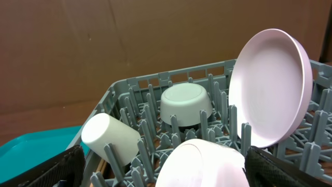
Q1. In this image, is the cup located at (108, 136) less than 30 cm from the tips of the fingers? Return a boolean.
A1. true

